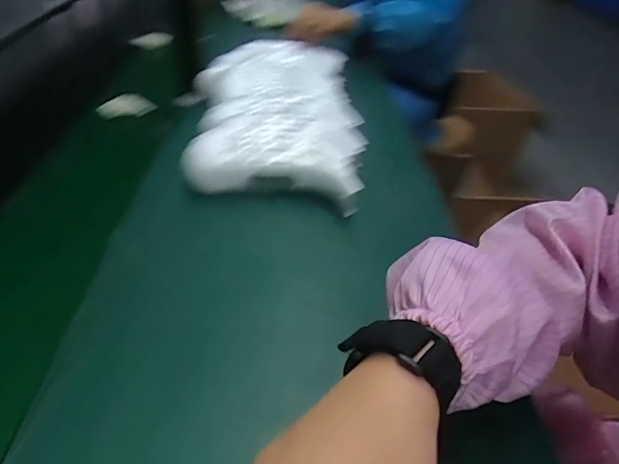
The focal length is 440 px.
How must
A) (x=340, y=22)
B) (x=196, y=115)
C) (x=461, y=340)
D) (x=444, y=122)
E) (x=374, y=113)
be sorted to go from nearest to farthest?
(x=461, y=340) → (x=196, y=115) → (x=340, y=22) → (x=374, y=113) → (x=444, y=122)

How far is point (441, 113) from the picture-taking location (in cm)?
146.2

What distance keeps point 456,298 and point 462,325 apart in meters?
0.018

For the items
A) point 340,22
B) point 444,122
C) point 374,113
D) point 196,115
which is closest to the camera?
point 196,115

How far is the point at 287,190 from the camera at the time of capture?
1.776 ft

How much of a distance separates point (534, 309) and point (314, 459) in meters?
0.147

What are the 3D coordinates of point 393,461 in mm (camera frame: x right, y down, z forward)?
(36, 98, 187)

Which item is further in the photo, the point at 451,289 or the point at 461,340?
the point at 451,289

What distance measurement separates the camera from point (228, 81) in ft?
2.307

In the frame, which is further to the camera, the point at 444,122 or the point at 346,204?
the point at 444,122

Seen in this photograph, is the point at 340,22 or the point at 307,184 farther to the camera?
the point at 340,22

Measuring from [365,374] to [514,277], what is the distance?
10.8cm

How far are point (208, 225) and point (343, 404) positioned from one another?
0.365 metres

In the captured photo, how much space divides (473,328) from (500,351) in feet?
0.060

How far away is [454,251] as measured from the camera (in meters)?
0.258

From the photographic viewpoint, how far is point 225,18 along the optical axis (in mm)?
1391

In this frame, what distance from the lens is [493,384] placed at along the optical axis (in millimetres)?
231

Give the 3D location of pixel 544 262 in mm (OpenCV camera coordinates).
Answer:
(155, 20, 288)

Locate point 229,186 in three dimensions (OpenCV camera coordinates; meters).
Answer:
(-0.098, -0.056, 0.539)

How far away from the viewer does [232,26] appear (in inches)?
54.07

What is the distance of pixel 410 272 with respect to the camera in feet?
0.857

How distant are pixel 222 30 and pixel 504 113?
1057 mm

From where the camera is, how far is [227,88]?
697mm
